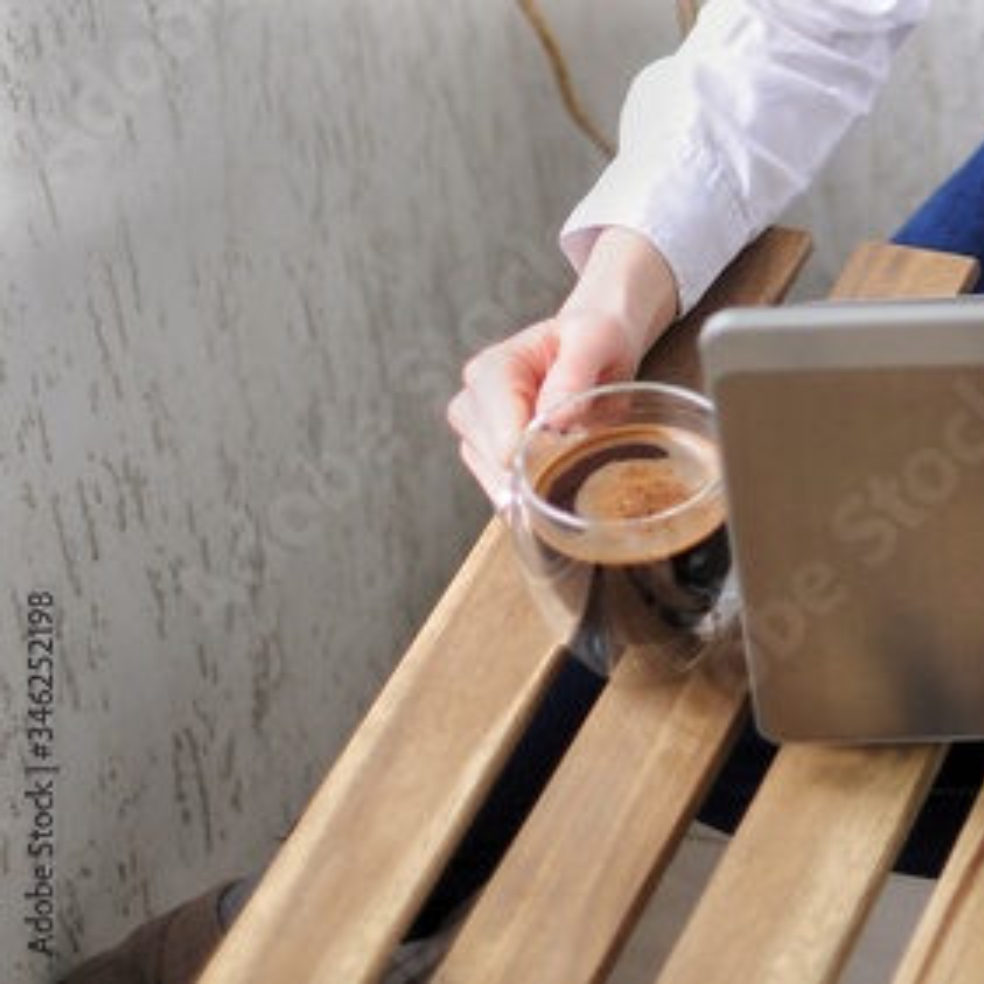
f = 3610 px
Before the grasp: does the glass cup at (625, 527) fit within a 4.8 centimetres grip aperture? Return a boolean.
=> false
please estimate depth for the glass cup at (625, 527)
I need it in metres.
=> 1.337 metres
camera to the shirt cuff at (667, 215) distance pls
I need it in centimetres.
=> 152.6 centimetres
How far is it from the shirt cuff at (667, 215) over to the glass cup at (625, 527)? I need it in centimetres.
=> 22.9 centimetres
